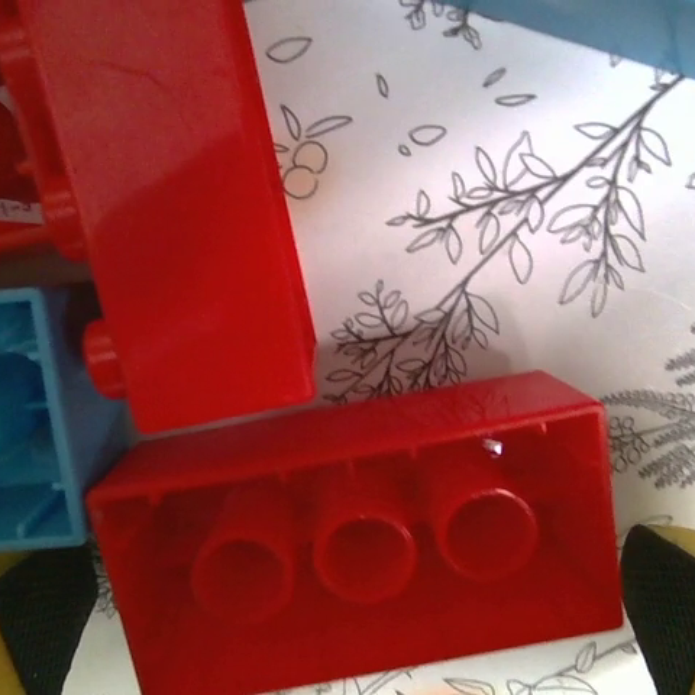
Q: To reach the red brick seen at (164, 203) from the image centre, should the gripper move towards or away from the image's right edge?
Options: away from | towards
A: away from
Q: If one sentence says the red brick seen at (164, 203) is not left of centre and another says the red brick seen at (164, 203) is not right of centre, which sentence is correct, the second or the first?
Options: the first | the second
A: the second
